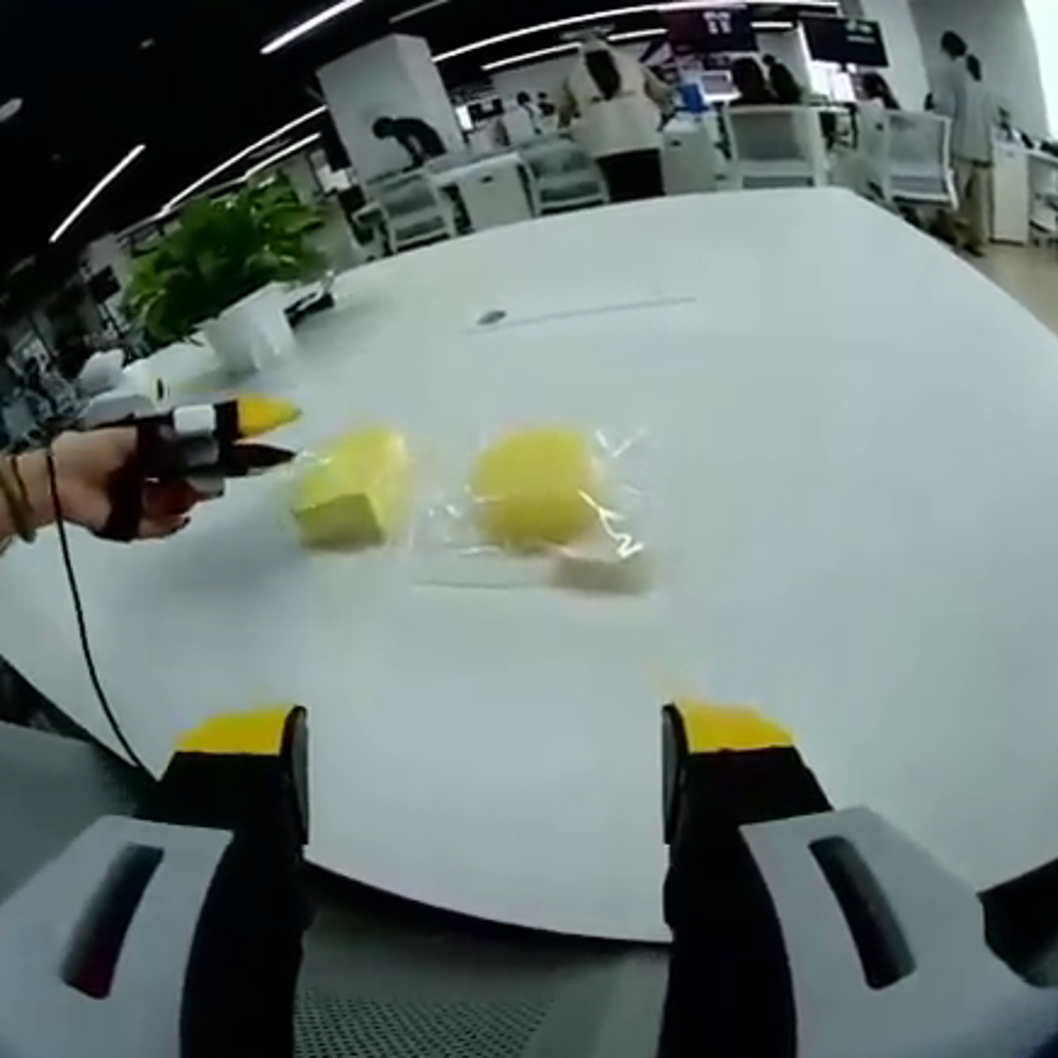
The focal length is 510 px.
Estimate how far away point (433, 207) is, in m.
3.027
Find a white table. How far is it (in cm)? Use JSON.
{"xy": [867, 471], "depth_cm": 26.2}
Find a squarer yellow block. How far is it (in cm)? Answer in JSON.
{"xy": [350, 486], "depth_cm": 36.4}
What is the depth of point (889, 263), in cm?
45.7
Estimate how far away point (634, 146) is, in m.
2.140
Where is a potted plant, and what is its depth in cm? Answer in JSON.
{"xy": [231, 265], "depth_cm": 68.3}
